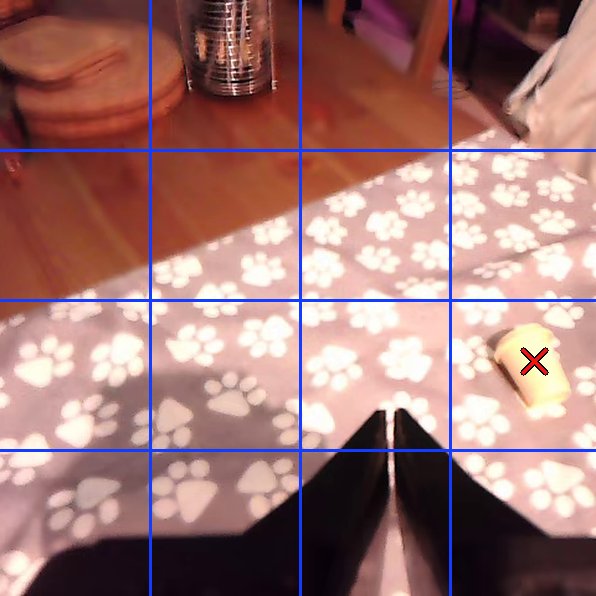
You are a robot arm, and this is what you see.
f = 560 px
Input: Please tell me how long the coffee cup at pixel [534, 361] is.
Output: About 4.9cm
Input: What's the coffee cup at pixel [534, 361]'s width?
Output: About 3.4cm
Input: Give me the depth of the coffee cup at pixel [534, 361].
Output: About 32.2cm
